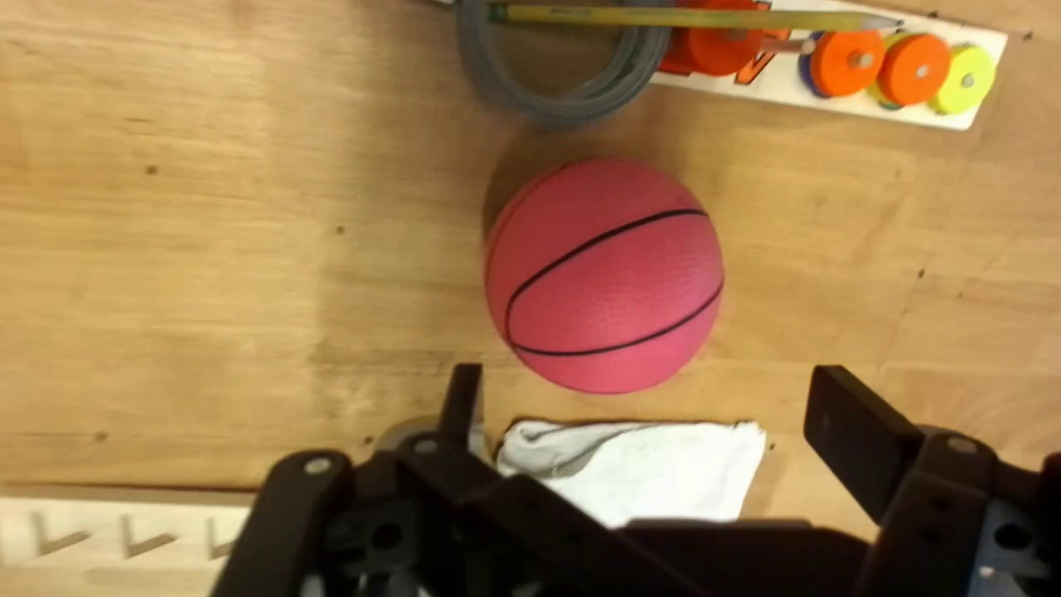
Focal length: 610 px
- Quick check: width of the pink basketball near <602, 243>? Round it.
- Around 0.11 m across.
- closer one? the white cloth near <632, 469> / the pale peg board near <779, 85>
- The closer one is the pale peg board.
- Tell me which of the pink basketball near <602, 243> and the yellow disc near <971, 80> sits nearer to the lens.
- That would be the pink basketball.
